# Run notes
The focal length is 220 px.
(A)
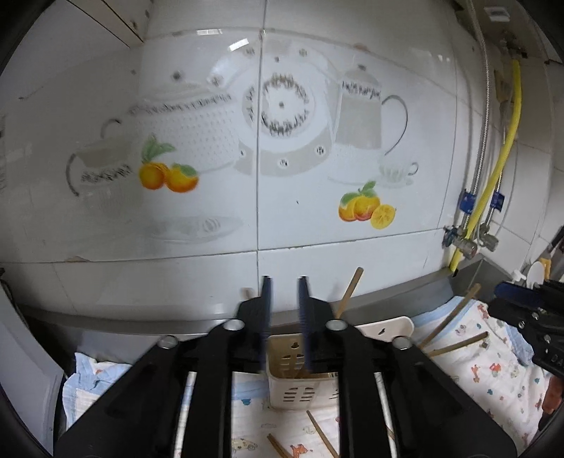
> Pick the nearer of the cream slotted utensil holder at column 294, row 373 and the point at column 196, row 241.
The point at column 196, row 241.
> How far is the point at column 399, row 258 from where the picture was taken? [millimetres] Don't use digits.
Three hundred thirty-seven millimetres.
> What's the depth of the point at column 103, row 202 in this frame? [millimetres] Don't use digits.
One hundred seventy-nine millimetres.
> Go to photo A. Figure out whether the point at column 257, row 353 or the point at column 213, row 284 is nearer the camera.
The point at column 257, row 353.
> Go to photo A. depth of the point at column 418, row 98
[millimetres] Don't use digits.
Two hundred twenty-one millimetres.
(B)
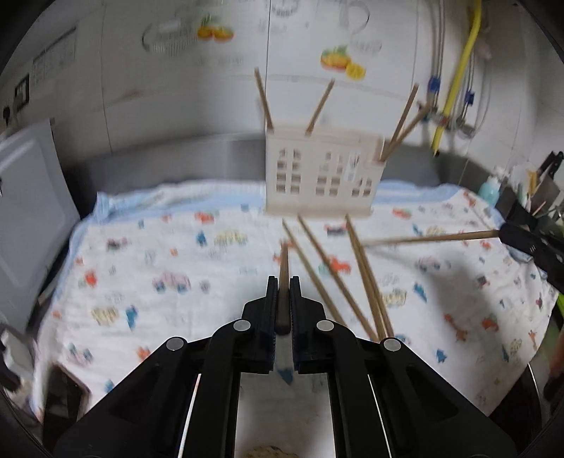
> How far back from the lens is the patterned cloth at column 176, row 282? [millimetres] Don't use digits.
Two hundred forty-eight millimetres.
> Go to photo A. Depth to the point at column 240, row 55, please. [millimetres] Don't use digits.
One hundred fifty-nine millimetres.
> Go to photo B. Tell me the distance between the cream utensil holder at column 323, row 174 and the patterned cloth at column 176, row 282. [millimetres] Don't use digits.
Two hundred fifty-six millimetres.
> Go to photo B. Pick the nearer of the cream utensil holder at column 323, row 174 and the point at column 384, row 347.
The point at column 384, row 347.
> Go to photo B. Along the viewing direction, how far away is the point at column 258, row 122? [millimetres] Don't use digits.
Three hundred seventy-six millimetres.
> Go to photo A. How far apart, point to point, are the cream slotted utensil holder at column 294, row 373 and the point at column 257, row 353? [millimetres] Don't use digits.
Two hundred sixty-six millimetres.
